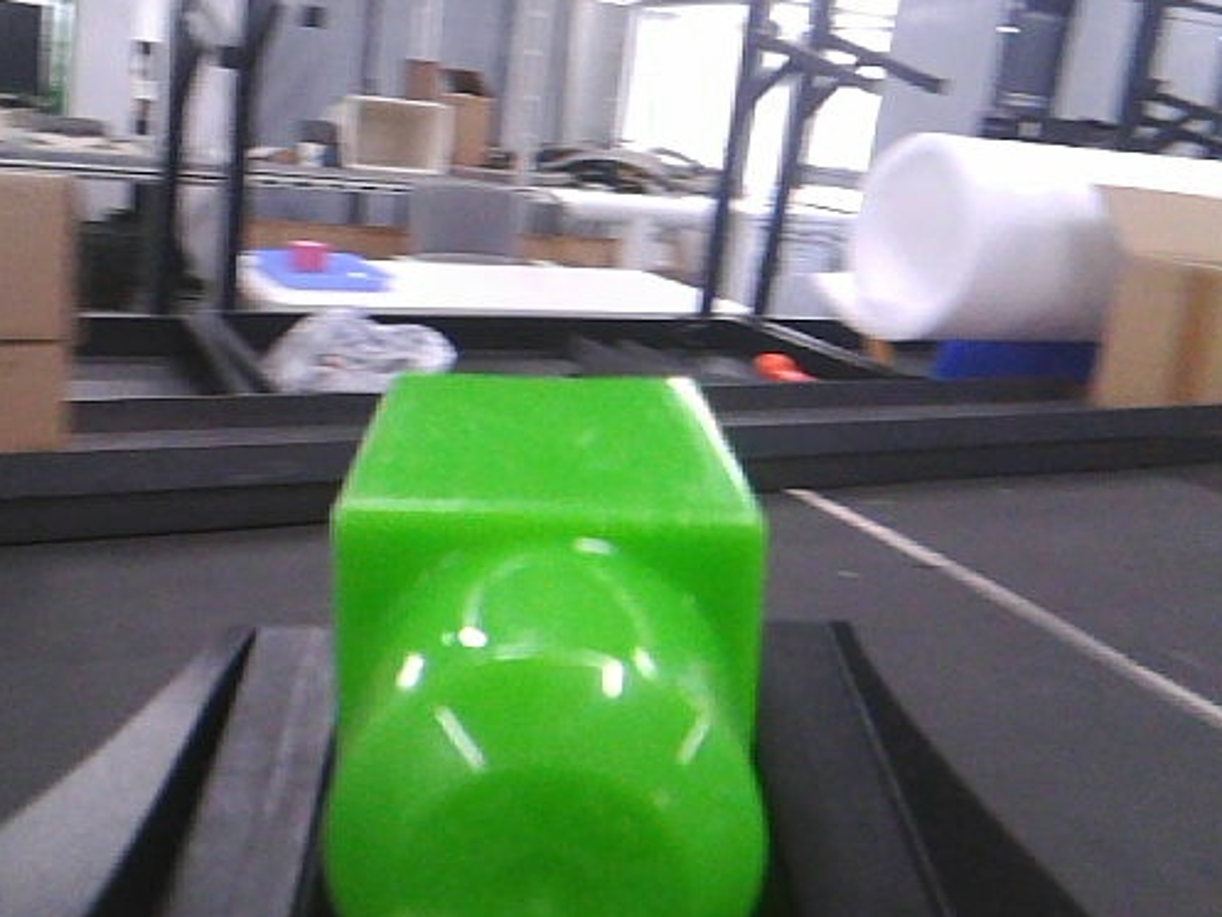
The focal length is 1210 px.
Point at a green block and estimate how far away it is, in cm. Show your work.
Pixel: (549, 534)
Endpoints: (338, 687), (758, 687)
Apparent size = 758 - 338 = 420 px
True size: about 3.4 cm
Depth = focal length * true size / apparent size = 1210 * 3.4 / 420 = 9.8 cm
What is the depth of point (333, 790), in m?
0.09
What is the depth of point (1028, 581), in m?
1.09
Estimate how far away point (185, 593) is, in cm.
88.8
